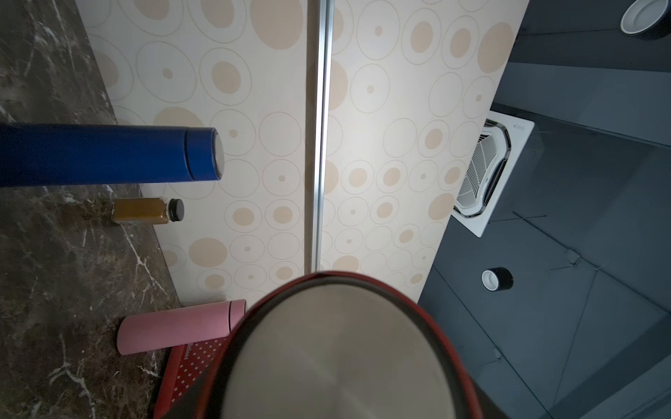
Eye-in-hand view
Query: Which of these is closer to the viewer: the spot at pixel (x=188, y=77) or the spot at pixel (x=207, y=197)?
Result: the spot at pixel (x=188, y=77)
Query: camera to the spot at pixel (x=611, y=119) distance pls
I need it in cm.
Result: roughly 143.0 cm
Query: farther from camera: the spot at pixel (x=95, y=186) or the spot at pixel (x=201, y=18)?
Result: the spot at pixel (x=201, y=18)
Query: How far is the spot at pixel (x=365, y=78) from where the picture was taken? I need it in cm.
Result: roughly 57.7 cm
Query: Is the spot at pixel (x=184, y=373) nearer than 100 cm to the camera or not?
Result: yep
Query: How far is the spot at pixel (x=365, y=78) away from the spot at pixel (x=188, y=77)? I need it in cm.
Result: roughly 39.5 cm
